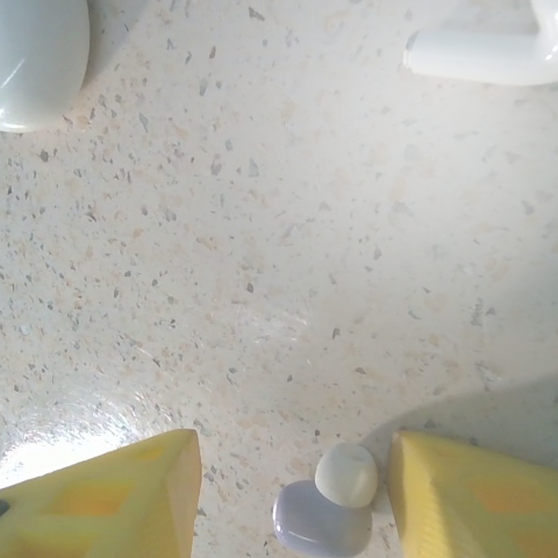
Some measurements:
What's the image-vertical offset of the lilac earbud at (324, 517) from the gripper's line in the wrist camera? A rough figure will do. 10 millimetres down
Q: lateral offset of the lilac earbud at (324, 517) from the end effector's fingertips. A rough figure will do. 6 millimetres to the right
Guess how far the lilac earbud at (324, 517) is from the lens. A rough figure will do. 90 millimetres
